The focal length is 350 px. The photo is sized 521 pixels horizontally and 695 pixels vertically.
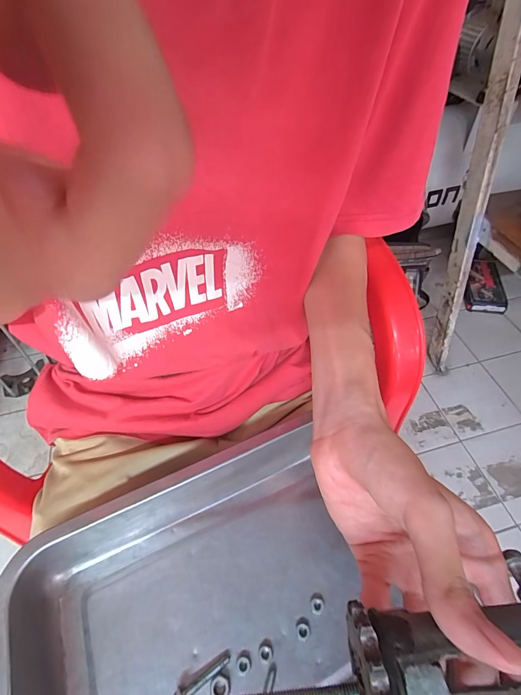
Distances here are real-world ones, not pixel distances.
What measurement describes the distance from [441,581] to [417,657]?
1.11 inches

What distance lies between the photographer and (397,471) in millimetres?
175

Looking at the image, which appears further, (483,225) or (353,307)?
(483,225)

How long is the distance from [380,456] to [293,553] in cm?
16.4

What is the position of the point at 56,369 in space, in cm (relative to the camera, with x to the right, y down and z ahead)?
(-22.0, 2.4, 37.9)

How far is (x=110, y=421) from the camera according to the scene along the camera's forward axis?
340mm

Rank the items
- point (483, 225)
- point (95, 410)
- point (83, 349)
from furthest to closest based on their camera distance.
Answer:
point (483, 225)
point (95, 410)
point (83, 349)

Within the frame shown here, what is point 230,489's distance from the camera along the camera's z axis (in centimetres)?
31.8

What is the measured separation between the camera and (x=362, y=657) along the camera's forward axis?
0.134m

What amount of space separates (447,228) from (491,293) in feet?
1.561

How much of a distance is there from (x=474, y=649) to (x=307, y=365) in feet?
0.945

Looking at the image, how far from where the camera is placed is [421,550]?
154 mm

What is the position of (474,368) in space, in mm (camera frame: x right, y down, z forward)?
(666, 66, 1090)

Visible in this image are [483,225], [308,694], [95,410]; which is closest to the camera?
[308,694]

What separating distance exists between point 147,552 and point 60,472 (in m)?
0.121

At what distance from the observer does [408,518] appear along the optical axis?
164 mm

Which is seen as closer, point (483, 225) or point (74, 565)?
point (74, 565)

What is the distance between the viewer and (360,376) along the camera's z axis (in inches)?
9.25

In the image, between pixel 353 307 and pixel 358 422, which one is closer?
pixel 358 422

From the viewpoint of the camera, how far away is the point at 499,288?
127.7 cm

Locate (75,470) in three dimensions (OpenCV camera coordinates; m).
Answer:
(-0.173, 0.115, 0.328)

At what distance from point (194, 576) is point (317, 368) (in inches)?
7.73

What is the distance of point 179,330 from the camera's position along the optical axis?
315 millimetres
